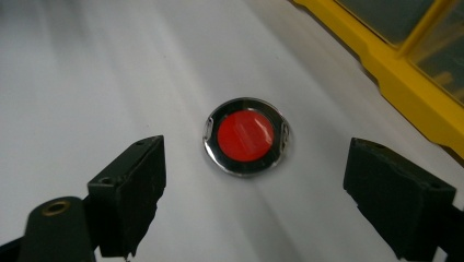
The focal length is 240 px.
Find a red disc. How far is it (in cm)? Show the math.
Position in the image: (245, 133)
Endpoints: (218, 135), (273, 135)
Size in the image = 273 - 218 = 55 px
True size ≈ 4.0 cm
Depth = focal length · true size / size in the image = 240 · 4.0 / 55 = 17.5 cm
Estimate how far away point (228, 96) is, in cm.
19.9
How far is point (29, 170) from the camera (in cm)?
18.8
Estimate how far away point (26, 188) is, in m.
0.181
